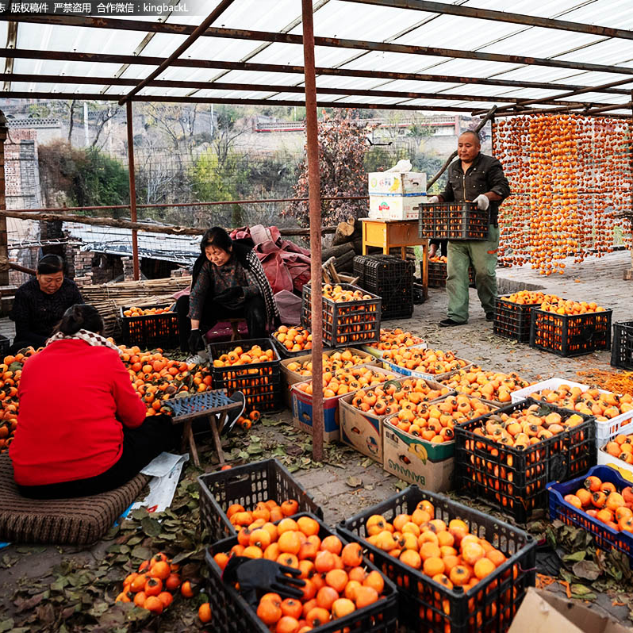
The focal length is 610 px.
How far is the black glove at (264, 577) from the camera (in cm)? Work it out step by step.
Endpoints: (222, 576), (305, 585)
True size ~ 30.7 cm
Apparent size = sqrt((305 - 222)**2 + (585 - 576)**2) = 83 px
Depth = focal length * true size / apparent size = 610 * 30.7 / 83 = 225.6 cm
